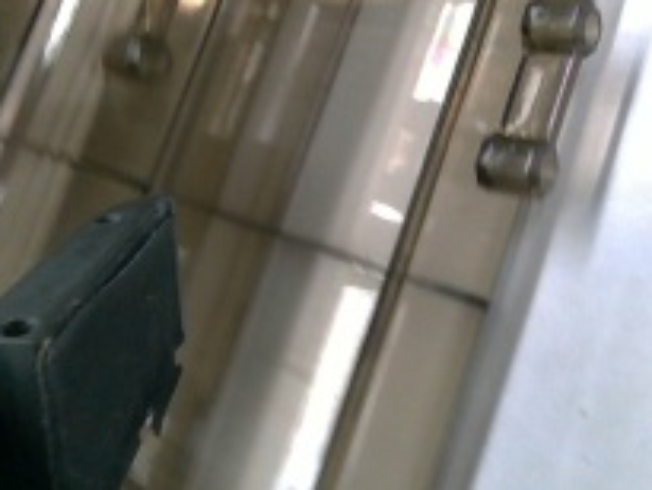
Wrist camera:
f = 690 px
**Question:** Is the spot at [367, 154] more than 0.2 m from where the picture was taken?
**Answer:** No

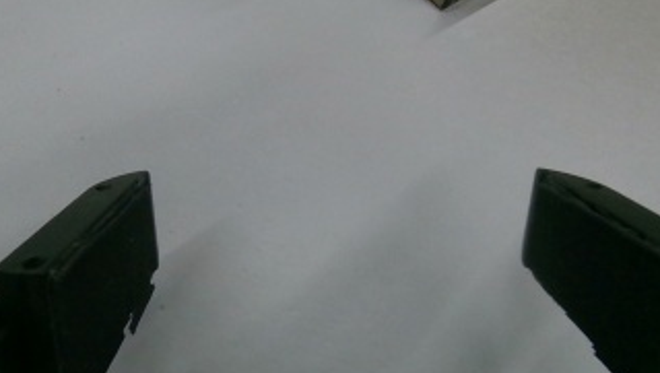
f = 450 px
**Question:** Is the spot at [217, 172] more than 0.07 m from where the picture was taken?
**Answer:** Yes

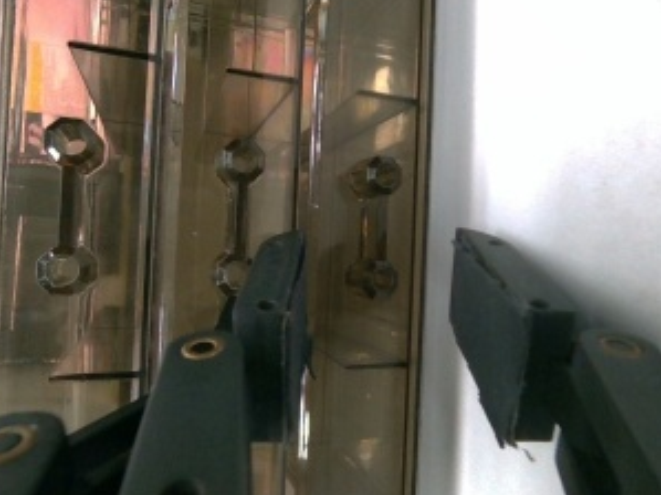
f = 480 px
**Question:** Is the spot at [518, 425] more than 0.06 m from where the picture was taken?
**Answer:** Yes

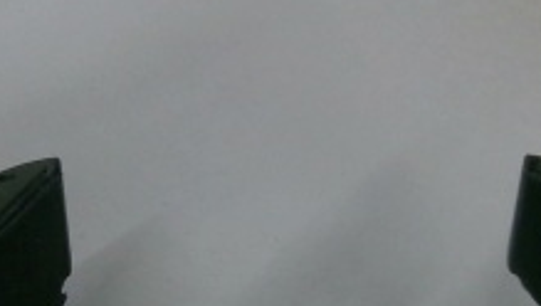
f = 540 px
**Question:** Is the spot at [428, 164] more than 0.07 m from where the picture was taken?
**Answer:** Yes

